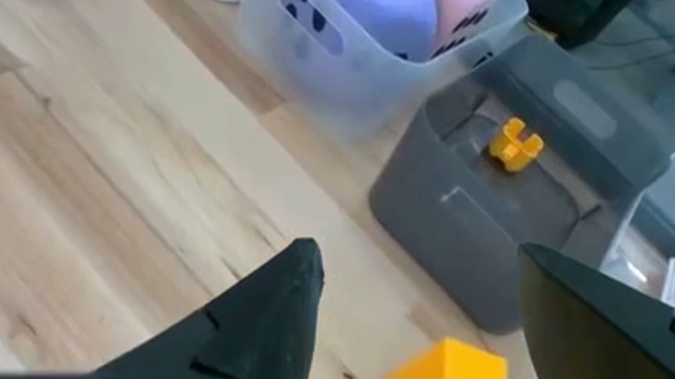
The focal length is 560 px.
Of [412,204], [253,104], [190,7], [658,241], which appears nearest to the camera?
[412,204]

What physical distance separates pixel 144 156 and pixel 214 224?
0.172 feet

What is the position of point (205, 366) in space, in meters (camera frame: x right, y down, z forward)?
(-0.014, 0.019, 0.062)

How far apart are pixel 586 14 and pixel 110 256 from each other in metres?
2.890

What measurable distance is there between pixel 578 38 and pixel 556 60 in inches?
105.25

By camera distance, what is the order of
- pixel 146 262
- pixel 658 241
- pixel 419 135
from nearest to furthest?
pixel 146 262, pixel 419 135, pixel 658 241

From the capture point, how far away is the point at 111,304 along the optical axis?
0.248m

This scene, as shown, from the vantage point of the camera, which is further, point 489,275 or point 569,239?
point 569,239

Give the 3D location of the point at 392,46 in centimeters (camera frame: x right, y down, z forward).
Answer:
(3.4, -8.7, 33.5)

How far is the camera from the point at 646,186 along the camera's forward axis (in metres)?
0.386

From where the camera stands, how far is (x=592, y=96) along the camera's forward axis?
0.409 meters

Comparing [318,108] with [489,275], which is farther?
[318,108]

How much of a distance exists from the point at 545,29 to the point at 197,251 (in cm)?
289.8

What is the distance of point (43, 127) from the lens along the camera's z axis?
282 mm

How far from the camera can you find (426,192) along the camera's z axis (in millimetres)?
303

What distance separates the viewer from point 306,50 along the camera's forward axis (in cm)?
34.0

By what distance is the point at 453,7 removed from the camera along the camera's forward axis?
1.264 feet

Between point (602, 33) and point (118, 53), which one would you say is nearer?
point (118, 53)

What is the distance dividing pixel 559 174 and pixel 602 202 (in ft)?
0.130

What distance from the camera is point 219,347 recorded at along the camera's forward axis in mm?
66

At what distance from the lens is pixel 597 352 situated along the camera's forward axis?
7.5cm

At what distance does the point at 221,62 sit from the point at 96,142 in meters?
0.105

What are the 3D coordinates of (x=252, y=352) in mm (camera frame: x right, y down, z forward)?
(-10, 19, 66)
